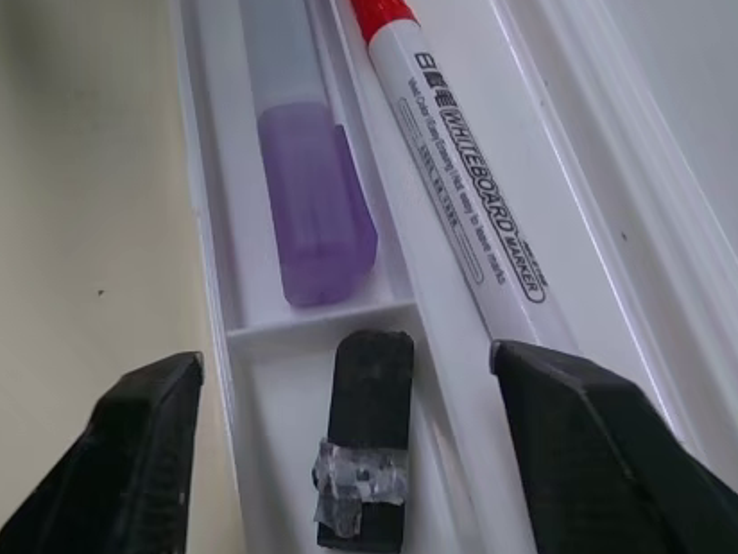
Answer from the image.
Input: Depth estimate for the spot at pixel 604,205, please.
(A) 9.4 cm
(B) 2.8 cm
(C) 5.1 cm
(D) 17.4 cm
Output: (D)
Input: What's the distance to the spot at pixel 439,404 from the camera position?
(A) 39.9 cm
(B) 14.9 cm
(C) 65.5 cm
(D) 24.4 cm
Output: (B)
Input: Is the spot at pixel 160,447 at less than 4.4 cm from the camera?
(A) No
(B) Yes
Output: (A)
